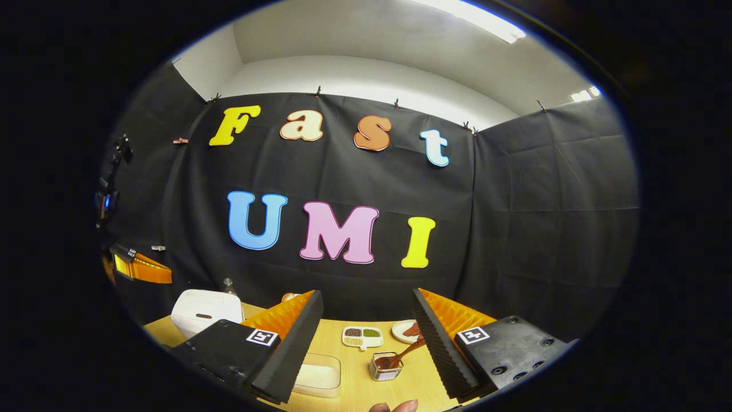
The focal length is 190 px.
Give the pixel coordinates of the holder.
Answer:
[384,367]

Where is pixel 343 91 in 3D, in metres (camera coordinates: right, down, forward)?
(-0.160, -0.975, 1.061)

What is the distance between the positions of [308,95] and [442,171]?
3.380ft

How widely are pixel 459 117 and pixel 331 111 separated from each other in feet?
3.458

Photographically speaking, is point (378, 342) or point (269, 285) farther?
point (269, 285)

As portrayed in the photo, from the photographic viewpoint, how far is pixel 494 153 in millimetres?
928

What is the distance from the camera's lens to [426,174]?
99.3cm

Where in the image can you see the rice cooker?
[205,312]

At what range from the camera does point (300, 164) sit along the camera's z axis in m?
0.883

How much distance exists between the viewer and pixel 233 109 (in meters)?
0.719

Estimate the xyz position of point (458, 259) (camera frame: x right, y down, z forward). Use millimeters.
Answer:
(554, 335, 959)

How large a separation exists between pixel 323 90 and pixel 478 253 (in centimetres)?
156.9

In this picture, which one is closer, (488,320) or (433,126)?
(488,320)

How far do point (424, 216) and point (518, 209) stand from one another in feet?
1.798

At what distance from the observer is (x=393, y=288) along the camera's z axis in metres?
0.863

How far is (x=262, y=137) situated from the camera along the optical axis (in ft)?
2.707

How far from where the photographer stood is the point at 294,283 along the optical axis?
0.801 meters

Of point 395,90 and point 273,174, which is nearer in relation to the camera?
point 273,174

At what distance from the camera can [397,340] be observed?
554 mm
